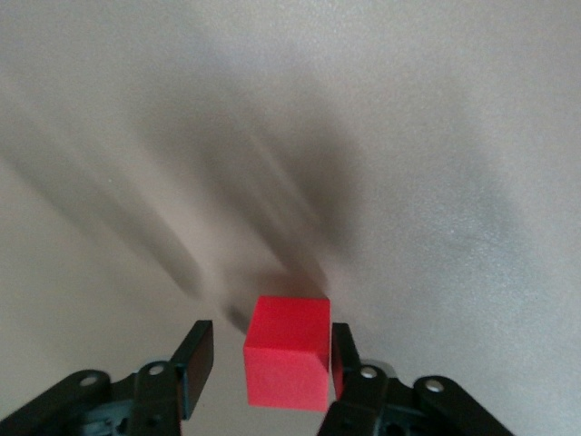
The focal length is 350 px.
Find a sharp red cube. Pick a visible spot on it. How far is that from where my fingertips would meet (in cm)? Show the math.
Where the fingertips would meet: at (271, 354), depth ≈ 16.4 cm
Sharp red cube: at (287, 347), depth ≈ 13.2 cm
Ahead = object depth - fingertip depth = 13.2 - 16.4 = -3.2 cm
Right of the fingertips ≈ 0.8 cm
Down from the fingertips ≈ -1.5 cm
Total distance = sqrt(ahead^2 + right^2 + down^2) = sqrt((-3.2)^2 + 0.8^2 + (-1.5)^2) = 3.6 cm
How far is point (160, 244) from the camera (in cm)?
15.4
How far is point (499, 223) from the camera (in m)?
0.133
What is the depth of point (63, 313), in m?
0.182
